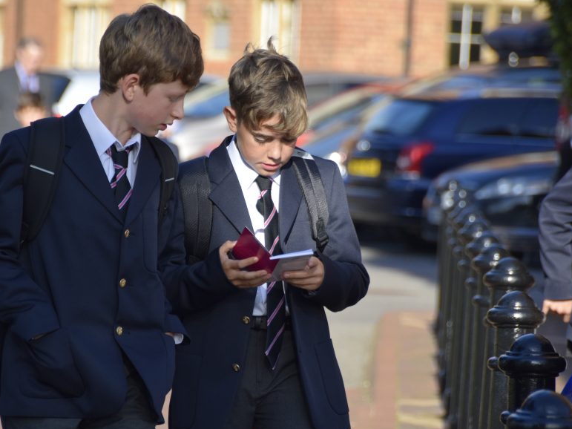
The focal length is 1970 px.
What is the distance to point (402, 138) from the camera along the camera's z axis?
70.1 feet

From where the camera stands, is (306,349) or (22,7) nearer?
(306,349)

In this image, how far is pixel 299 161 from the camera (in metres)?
5.54

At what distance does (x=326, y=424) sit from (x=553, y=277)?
2.41 meters

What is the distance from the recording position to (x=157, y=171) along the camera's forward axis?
511 centimetres

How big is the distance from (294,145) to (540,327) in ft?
22.4

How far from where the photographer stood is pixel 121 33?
15.9 feet

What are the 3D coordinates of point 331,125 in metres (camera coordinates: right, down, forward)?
(0.57, -1.11, 24.76)

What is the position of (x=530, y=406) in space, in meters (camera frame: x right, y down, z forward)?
(0.48, 0.38, 3.87)

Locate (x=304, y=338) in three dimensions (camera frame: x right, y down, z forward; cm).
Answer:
(5, 33, 529)

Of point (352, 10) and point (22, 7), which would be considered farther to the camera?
point (22, 7)

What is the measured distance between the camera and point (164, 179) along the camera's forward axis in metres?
5.14

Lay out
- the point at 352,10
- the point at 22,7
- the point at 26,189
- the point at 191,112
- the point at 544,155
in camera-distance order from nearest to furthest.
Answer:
1. the point at 26,189
2. the point at 544,155
3. the point at 191,112
4. the point at 352,10
5. the point at 22,7

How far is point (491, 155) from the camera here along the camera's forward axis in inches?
831

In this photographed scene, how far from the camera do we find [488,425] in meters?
6.47

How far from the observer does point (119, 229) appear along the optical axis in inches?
192

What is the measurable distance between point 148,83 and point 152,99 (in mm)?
47

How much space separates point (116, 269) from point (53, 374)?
1.11 feet

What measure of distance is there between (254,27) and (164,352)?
38370mm

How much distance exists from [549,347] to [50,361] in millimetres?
1189

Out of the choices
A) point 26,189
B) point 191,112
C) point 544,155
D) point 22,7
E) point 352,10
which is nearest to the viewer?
point 26,189

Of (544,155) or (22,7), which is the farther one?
(22,7)

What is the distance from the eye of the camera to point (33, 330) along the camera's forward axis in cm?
461
